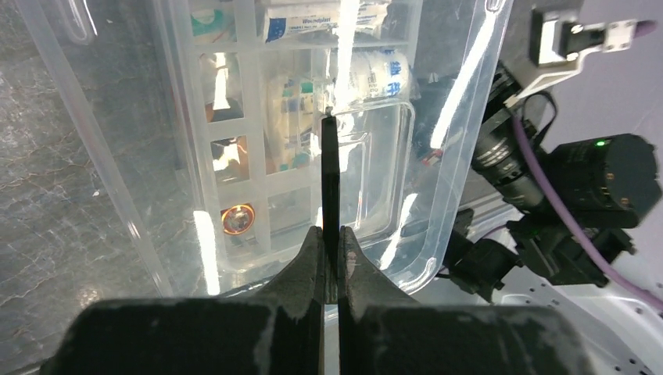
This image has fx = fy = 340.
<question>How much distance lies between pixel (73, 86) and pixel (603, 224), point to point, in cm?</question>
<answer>42 cm</answer>
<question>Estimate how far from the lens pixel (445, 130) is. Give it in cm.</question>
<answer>31 cm</answer>
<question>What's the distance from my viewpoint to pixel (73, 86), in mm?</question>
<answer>241 mm</answer>
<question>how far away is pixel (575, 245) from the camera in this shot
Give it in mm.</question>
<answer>318 mm</answer>
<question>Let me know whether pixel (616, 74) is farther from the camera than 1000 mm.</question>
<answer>no</answer>
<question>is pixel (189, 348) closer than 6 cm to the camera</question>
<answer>yes</answer>
